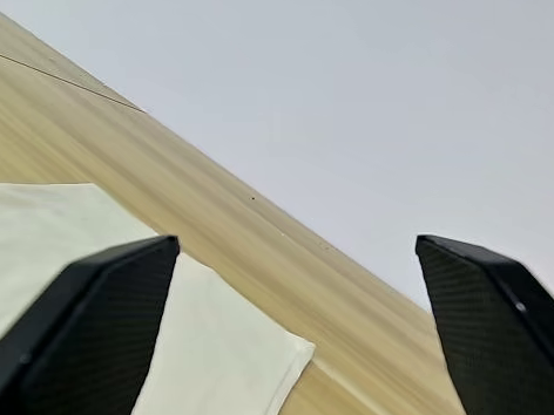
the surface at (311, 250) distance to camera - 56.2 cm
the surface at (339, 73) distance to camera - 56.9 cm
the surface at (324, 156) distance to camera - 58.8 cm
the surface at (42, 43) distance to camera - 67.5 cm
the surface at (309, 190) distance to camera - 60.0 cm
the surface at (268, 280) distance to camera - 40.4 cm
